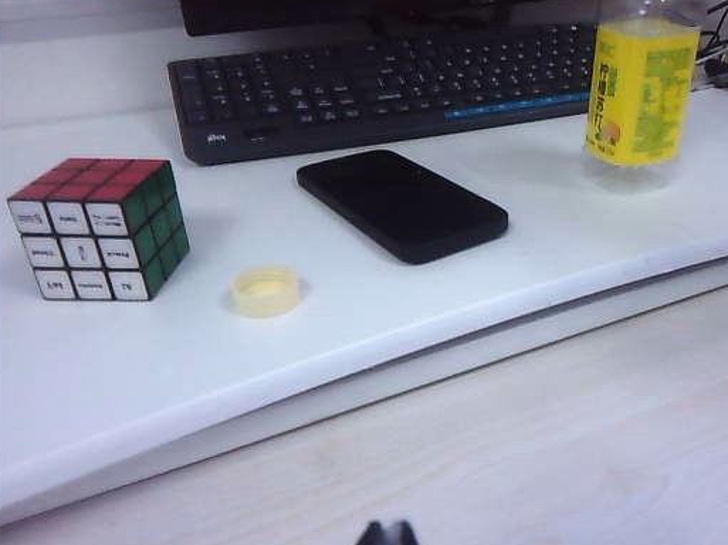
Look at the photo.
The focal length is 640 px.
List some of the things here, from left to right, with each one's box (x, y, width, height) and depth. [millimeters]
1. rubik's cube: [7, 159, 182, 142], 318 mm
2. black keyboard: [167, 24, 428, 141], 537 mm
3. black smartphone: [297, 150, 211, 114], 406 mm

